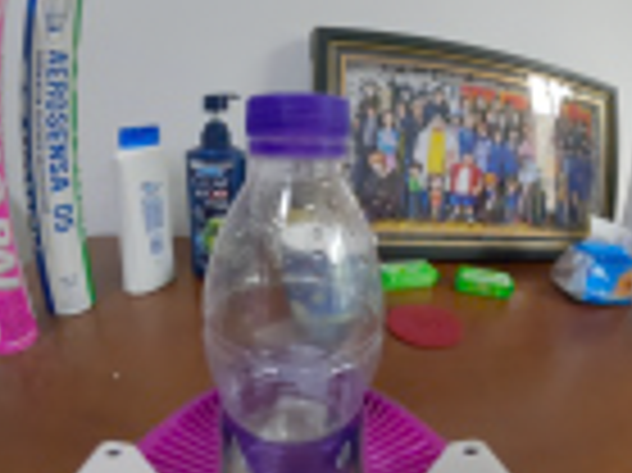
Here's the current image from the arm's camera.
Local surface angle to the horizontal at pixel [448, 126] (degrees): 78
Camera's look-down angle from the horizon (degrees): 19
